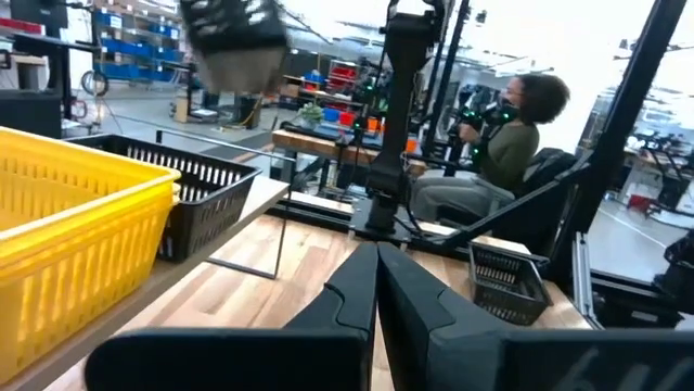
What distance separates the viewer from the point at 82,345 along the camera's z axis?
166mm

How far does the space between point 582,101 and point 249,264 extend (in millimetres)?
4987

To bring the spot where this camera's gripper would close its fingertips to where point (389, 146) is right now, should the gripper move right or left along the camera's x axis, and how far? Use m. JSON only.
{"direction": "right", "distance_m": 0.066}

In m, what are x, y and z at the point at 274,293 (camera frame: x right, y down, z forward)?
(-0.104, 0.134, 0.492)

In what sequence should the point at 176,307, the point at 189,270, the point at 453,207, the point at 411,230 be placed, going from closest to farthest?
the point at 189,270, the point at 176,307, the point at 411,230, the point at 453,207

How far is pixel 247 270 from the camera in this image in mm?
533

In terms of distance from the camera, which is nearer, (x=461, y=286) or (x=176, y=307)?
(x=176, y=307)

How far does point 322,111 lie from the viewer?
214.5 cm

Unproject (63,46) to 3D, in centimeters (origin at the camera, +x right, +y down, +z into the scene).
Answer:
(-282.5, -150.3, 343.4)

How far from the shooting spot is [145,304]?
0.22m

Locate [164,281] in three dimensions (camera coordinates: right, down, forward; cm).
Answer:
(-12.3, 5.5, 23.2)

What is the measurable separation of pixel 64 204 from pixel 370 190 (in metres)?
0.55

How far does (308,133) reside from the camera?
1.87 meters

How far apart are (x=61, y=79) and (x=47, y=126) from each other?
88.2 cm

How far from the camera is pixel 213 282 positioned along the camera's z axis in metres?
0.49

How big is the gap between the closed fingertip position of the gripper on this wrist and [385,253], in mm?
17

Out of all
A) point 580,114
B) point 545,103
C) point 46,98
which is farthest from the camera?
point 580,114

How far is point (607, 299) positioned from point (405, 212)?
17.26 inches

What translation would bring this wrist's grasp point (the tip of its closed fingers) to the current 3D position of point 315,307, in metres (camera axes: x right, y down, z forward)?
(-0.016, 0.001, -0.045)

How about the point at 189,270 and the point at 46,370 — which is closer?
the point at 46,370

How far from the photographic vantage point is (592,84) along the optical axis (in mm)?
4230

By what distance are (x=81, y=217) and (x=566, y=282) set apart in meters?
0.77

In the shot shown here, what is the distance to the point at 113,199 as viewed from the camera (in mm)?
163

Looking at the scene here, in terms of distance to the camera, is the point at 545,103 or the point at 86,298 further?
the point at 545,103

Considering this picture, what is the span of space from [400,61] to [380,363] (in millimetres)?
457

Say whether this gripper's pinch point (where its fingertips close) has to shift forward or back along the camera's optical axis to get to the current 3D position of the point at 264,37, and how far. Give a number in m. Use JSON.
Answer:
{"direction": "forward", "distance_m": 0.108}

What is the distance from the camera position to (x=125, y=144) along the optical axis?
1.086 ft
